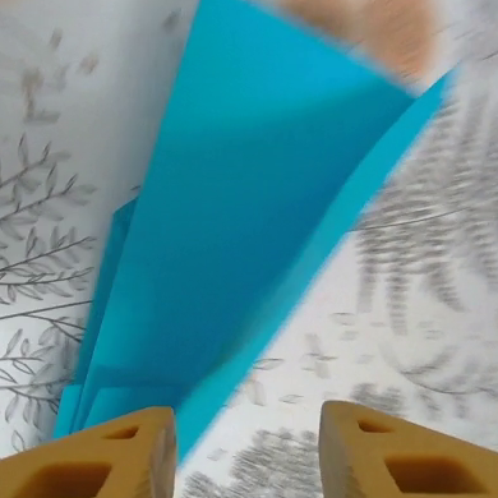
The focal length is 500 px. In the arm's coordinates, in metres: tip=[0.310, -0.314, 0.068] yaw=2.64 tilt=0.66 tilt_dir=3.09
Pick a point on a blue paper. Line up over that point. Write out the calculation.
Blue paper: at (284, 133)
Going straight down, the gripper lands at: (129, 339)
Offset right in the picture ≈ 0.051 m
Offset up in the picture ≈ 0.057 m
Picture right, in the arm's axes = (cos(yaw), sin(yaw)) = (cos(2.64), sin(2.64)) = (-0.877, 0.481)
Picture up, in the arm's axes = (-sin(yaw), cos(yaw)) = (-0.481, -0.877)
Move = offset right × picture right + offset up × picture up = 0.051 × (-0.877, 0.481) + 0.057 × (-0.481, -0.877) = (-0.072, -0.025) m
Target = tip + move = (0.310, -0.314) + (-0.072, -0.025) = (0.238, -0.339) m
Length of the move = √((-0.072)² + (-0.025)²) = 0.076 m
Lined up before the move (within 0.02 m)? 0.076 ≥ 0.02, so no
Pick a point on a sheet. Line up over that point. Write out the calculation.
Sheet: at (479, 310)
Going straight down, the gripper lands at: (129, 339)
Offset right in the picture ≈ 0.179 m
Offset up in the picture ≈ -0.027 m (measured parallel to the ground, though from here the point appears above the landing spot)
Picture right, in the arm's axes = (cos(yaw), sin(yaw)) = (cos(2.64), sin(2.64)) = (-0.877, 0.481)
Picture up, in the arm's axes = (-sin(yaw), cos(yaw)) = (-0.481, -0.877)
Move = offset right × picture right + offset up × picture up = 0.179 × (-0.877, 0.481) + (-0.027) × (-0.481, -0.877) = (-0.144, 0.110) m
Target = tip + move = (0.310, -0.314) + (-0.144, 0.110) = (0.166, -0.204) m
Length of the move = √((-0.144)² + 0.110²) = 0.181 m
Lined up before the move (within 0.02 m)? 0.181 ≥ 0.02, so no
